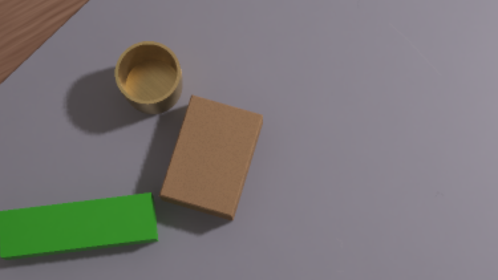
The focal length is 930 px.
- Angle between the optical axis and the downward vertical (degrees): 13
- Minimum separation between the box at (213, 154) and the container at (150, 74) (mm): 8
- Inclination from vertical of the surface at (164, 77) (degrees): 90
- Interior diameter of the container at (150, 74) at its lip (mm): 34
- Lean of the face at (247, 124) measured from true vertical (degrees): 90
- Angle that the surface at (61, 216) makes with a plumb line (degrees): 90
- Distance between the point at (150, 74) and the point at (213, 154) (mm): 68
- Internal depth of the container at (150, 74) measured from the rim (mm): 25
